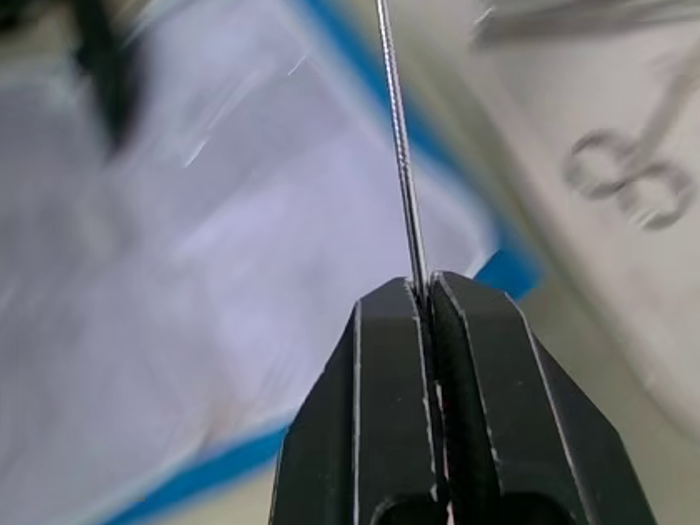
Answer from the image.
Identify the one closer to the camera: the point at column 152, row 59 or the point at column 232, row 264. The point at column 232, row 264
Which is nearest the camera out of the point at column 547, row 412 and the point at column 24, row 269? The point at column 547, row 412
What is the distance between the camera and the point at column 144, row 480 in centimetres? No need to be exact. 17 cm
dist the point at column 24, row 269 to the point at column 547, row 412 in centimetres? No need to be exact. 18 cm
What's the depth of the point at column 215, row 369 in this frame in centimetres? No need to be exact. 18 cm
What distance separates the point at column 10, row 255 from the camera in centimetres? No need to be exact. 20 cm
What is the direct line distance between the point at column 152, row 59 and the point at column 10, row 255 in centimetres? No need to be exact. 9 cm
